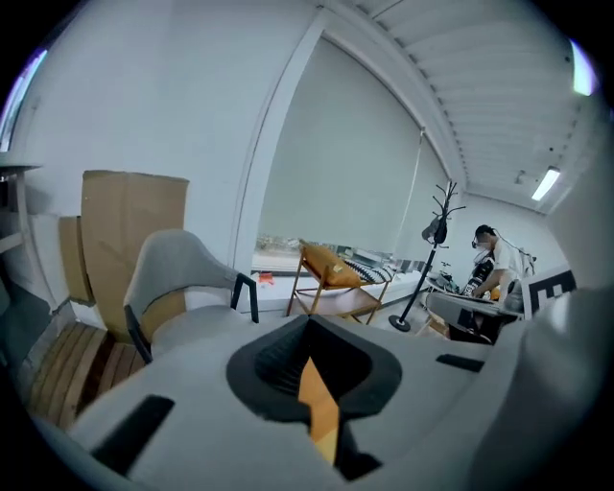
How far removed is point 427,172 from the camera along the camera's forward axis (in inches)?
65.28

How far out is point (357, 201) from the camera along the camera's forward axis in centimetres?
120.9

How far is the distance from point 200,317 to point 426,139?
303.9cm

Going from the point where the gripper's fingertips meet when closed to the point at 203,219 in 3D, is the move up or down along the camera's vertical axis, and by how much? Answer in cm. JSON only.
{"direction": "up", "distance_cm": 18.5}

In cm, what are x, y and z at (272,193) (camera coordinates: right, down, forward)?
(-21.6, -34.0, 87.8)

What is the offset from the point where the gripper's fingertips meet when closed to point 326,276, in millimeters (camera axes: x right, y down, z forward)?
(79, 79, 517)

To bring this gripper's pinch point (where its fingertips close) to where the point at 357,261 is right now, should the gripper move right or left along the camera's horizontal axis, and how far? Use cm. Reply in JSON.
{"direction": "right", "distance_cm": 30.0}

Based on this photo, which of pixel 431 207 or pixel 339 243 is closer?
pixel 339 243

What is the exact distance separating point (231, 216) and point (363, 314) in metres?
1.70

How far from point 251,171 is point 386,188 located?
51.81 inches

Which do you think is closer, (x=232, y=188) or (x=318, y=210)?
(x=232, y=188)

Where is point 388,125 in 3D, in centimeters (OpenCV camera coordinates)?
(80.8, -121.4, 108.1)

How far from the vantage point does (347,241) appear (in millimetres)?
1308

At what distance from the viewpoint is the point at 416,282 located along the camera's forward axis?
2159mm

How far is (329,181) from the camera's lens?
1.02 meters

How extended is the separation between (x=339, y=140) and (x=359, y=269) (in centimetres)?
94.7

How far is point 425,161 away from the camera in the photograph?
5.133 feet

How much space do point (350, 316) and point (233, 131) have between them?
1.59m

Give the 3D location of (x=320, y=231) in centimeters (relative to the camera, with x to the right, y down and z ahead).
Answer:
(11.0, -12.0, 114.0)

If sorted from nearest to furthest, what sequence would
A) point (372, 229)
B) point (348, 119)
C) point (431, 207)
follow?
point (348, 119) < point (372, 229) < point (431, 207)

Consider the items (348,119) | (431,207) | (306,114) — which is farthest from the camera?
(431,207)

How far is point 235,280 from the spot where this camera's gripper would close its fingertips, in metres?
0.64

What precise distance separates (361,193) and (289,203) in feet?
2.21

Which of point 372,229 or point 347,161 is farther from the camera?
point 372,229

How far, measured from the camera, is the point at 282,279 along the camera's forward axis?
1.19 meters

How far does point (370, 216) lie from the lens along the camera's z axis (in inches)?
52.91

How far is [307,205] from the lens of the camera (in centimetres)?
101.2
